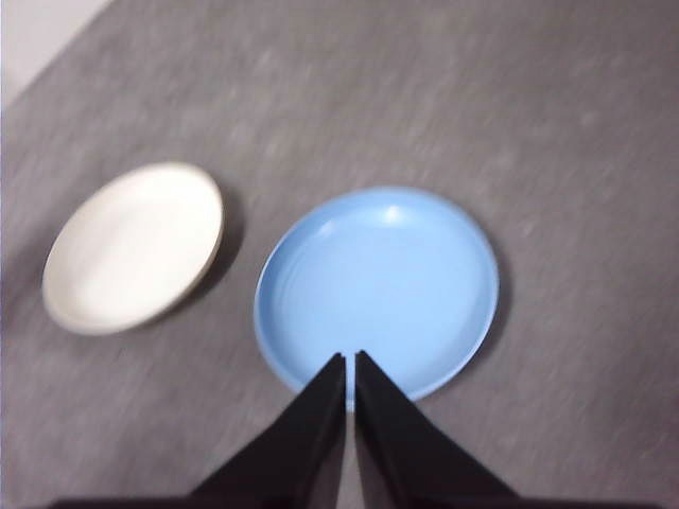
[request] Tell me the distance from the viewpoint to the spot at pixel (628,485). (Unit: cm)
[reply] The spot at pixel (628,485) sits about 29.6 centimeters away.
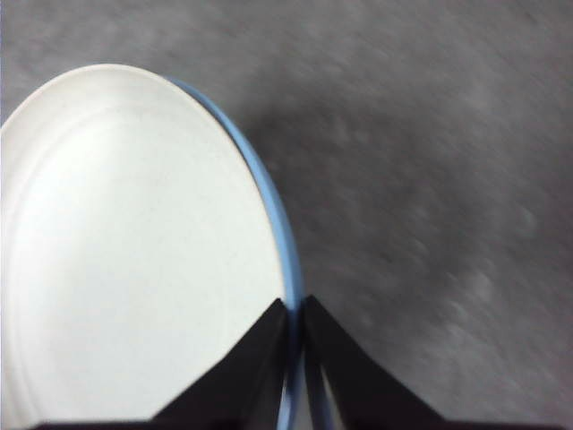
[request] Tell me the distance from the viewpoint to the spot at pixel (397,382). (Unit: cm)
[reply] The spot at pixel (397,382) sits about 7.7 centimeters away.
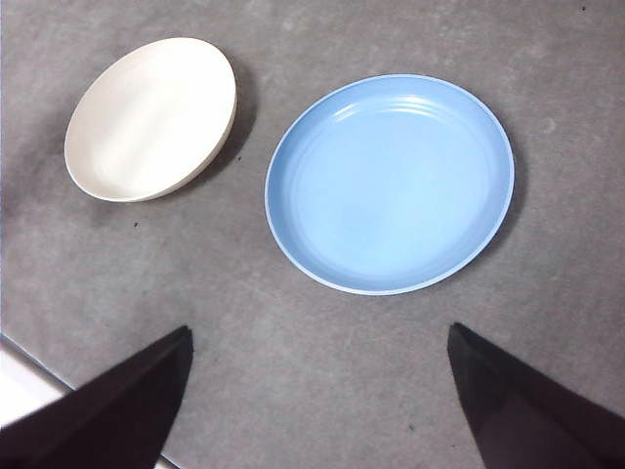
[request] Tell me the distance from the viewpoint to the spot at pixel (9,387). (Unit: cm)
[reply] The spot at pixel (9,387) sits about 40.5 centimeters away.
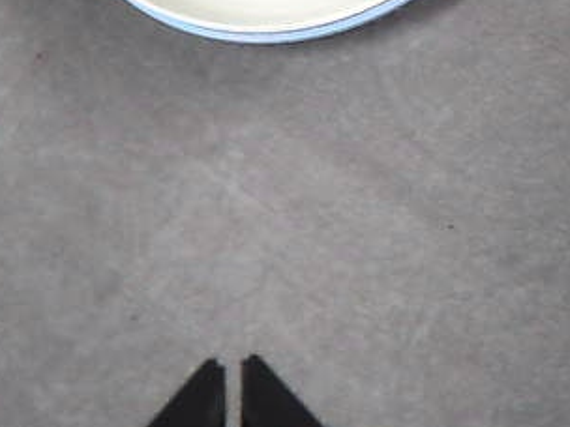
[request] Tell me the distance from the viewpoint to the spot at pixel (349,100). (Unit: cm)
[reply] The spot at pixel (349,100) sits about 33.5 centimeters away.
